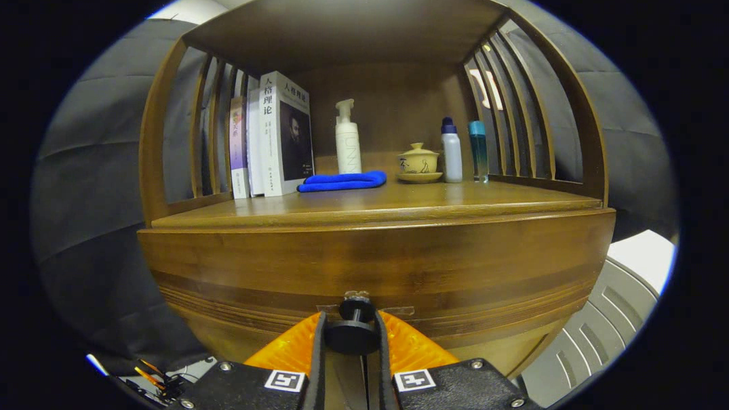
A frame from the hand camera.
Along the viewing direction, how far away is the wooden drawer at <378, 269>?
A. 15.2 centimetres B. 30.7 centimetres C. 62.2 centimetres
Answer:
A
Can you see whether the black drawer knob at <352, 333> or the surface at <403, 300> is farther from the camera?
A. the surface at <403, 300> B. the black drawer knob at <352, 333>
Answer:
A
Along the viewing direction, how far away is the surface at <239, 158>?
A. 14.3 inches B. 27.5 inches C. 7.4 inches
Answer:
A
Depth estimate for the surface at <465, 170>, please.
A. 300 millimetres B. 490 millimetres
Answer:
B
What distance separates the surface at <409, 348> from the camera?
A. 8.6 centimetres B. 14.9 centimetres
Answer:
A
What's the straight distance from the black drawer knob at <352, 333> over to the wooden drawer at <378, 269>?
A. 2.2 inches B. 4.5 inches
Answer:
A
